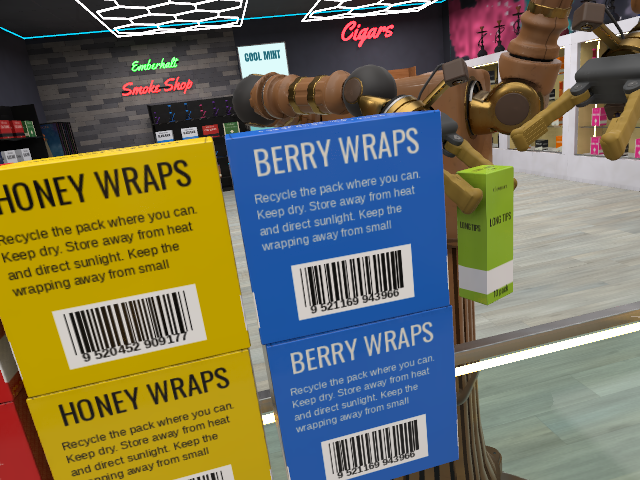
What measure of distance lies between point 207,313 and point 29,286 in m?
0.12

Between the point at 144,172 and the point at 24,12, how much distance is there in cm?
838.7

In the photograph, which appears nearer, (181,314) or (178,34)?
(181,314)

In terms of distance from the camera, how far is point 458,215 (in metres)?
0.51

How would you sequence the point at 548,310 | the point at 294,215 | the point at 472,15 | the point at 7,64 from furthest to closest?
the point at 472,15
the point at 7,64
the point at 548,310
the point at 294,215

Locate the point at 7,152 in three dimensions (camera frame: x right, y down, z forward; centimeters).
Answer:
(-418.4, -117.1, 599.2)

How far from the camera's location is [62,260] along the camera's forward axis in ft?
0.99

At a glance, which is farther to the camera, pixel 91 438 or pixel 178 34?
pixel 178 34

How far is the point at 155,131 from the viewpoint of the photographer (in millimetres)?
8862

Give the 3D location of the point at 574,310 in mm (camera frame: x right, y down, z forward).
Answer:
(1532, 424, 2694)

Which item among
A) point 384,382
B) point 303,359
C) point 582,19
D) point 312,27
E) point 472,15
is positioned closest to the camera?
point 303,359

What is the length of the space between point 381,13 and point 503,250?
369.39 inches

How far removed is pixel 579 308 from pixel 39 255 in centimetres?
301.3

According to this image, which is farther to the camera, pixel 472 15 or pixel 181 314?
pixel 472 15

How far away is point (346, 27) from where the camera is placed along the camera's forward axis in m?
9.25

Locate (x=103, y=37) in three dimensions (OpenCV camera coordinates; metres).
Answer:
(-4.066, -3.803, 8.407)

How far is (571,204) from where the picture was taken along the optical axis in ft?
16.36

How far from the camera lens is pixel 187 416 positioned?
350mm

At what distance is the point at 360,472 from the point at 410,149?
28.4 centimetres

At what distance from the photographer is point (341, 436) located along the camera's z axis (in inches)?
15.13

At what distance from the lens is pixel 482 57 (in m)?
7.62

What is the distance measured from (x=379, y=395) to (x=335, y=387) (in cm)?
4.1

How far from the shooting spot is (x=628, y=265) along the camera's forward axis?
3.23 metres
